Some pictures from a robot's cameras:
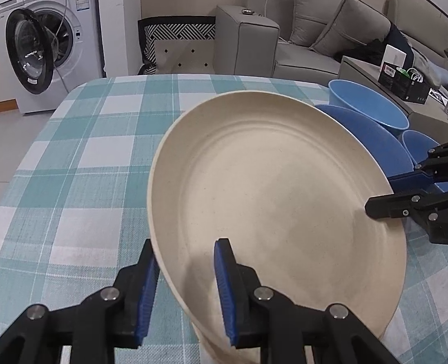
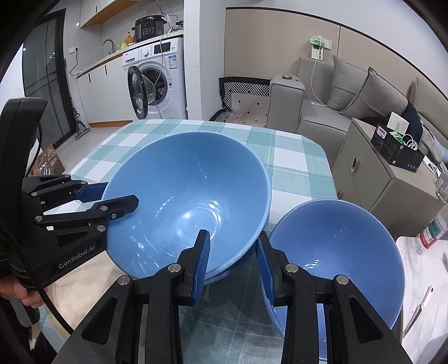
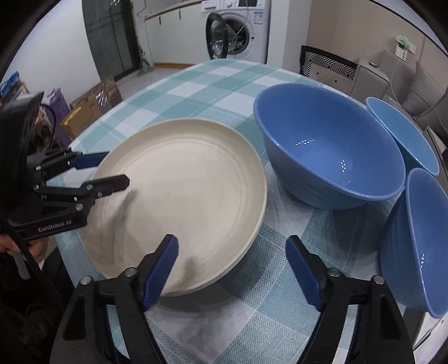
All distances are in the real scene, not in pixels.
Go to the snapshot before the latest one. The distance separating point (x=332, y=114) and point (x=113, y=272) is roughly 52.8 in.
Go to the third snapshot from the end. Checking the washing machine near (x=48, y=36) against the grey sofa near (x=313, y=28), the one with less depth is the washing machine.
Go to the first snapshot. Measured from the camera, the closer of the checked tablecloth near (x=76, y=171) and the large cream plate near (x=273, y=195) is the large cream plate.
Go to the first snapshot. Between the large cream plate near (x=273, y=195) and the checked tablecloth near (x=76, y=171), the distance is 10.4 in.
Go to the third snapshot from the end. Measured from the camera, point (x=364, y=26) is 40.9 in away.
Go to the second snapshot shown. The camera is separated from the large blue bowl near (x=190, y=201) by 8.6 in.
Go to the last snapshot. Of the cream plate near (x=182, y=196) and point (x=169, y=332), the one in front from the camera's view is point (x=169, y=332).
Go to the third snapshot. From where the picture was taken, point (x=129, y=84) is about 61.1 in away.
